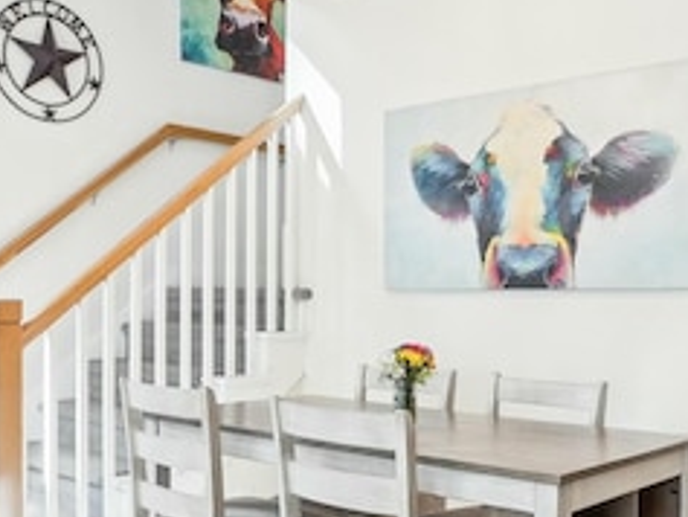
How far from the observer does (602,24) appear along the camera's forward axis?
3.12 m

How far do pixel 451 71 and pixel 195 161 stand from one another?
200 cm

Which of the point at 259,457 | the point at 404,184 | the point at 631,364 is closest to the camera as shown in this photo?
the point at 259,457

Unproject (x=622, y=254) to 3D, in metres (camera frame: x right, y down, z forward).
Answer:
(0.94, -0.01, 3.01)

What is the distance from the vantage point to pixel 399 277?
12.1ft

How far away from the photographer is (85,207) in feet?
15.0

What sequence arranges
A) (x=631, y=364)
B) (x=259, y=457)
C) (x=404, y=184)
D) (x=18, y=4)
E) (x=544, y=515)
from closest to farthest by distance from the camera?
1. (x=544, y=515)
2. (x=259, y=457)
3. (x=631, y=364)
4. (x=404, y=184)
5. (x=18, y=4)

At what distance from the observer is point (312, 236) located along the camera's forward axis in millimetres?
4074

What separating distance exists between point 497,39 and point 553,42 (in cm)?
25

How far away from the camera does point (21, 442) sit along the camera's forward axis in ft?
10.4

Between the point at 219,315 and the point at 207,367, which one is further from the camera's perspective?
the point at 219,315

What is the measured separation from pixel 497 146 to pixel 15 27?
2395 mm

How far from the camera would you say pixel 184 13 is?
509 centimetres

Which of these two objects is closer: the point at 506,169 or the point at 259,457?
the point at 259,457

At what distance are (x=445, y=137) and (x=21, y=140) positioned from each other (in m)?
2.07

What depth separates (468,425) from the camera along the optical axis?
2.69 meters

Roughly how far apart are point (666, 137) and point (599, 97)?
29 centimetres

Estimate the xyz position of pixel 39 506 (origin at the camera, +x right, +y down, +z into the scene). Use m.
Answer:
(-1.21, 1.00, 3.69)

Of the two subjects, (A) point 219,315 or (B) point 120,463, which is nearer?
(B) point 120,463

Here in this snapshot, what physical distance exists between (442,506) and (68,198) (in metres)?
2.54

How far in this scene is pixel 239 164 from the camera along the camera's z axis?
12.5 ft

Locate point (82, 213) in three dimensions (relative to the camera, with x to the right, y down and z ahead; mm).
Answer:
(-1272, -214, 4580)

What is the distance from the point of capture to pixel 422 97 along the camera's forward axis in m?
3.65
